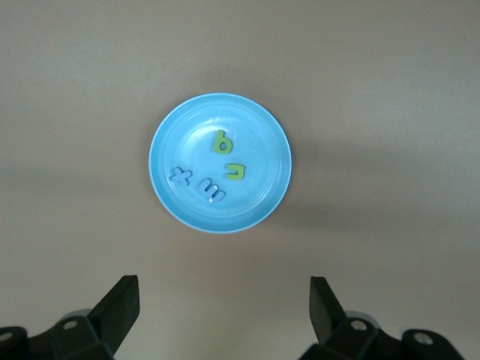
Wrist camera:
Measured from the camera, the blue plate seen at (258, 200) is 0.437 m away.
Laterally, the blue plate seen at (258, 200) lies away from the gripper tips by 0.034 m to the right.
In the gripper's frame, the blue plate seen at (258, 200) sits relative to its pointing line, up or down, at 0.012 m up.
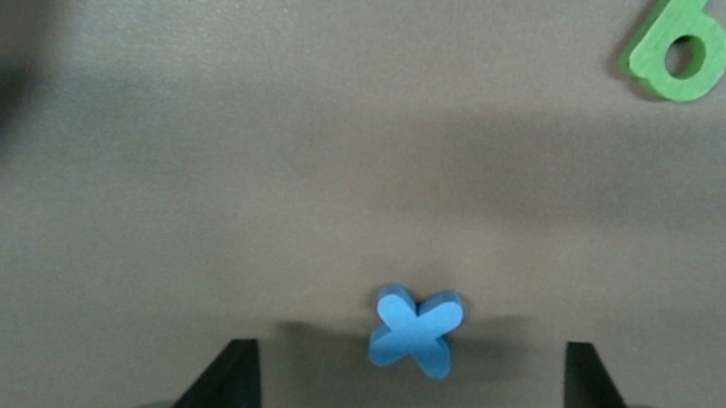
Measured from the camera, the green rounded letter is 0.151 m away.
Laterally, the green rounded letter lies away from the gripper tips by 0.074 m to the right.
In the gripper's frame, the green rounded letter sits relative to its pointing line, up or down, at 0.098 m up.
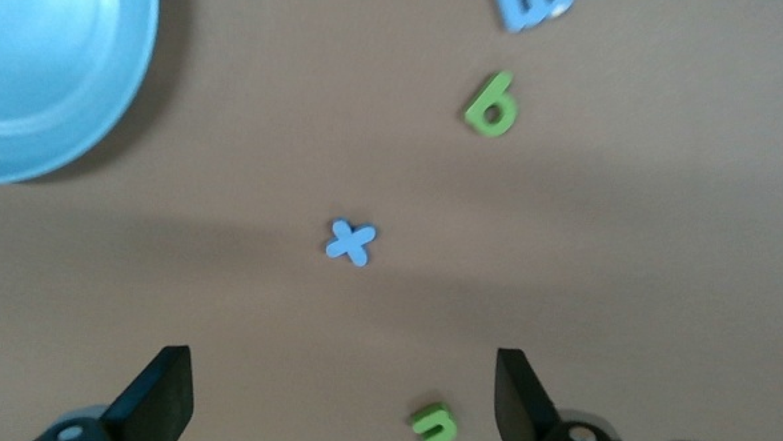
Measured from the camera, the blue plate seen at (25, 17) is 0.263 m away.
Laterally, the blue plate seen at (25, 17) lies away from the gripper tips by 0.170 m to the left.
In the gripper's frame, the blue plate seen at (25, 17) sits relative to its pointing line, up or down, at 0.138 m up.
